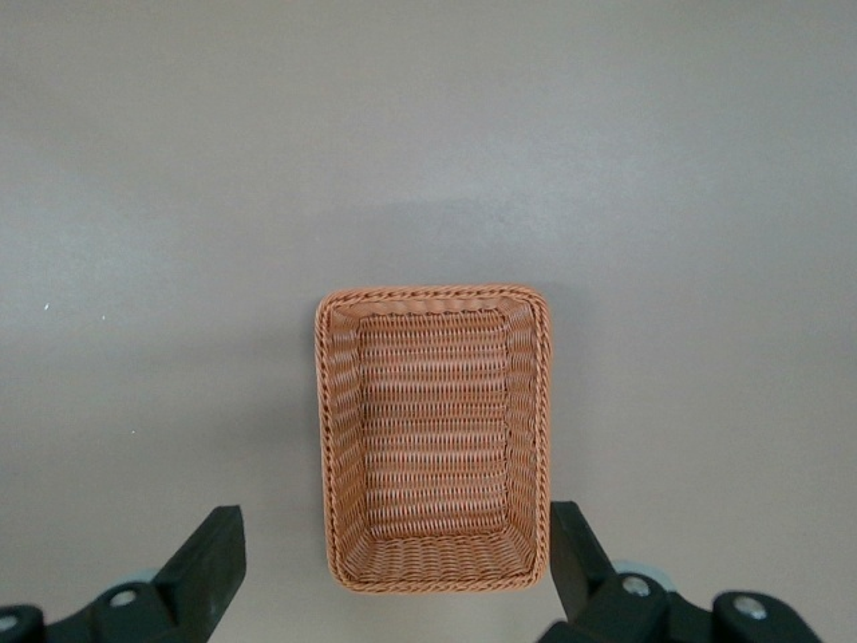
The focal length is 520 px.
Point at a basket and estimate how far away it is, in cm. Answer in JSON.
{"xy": [435, 374], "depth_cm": 60.3}
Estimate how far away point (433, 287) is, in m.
0.538
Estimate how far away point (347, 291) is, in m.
0.545
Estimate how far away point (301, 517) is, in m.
0.633
